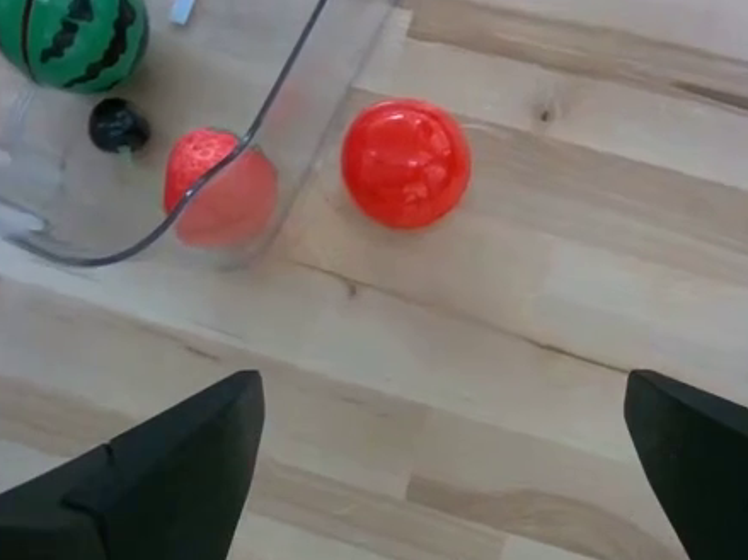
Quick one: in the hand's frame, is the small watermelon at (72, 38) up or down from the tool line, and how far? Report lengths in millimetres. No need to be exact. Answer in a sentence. Move the gripper 76 mm up.
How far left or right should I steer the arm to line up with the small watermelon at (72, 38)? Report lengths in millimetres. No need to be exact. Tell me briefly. Close to 143 mm left.
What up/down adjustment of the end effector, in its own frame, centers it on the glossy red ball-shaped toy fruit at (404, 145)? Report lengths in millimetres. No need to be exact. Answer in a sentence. Go 35 mm up.
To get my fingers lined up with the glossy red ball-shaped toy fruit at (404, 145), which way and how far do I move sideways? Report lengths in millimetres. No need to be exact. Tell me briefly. Close to 12 mm left.
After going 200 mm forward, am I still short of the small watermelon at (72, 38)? No.
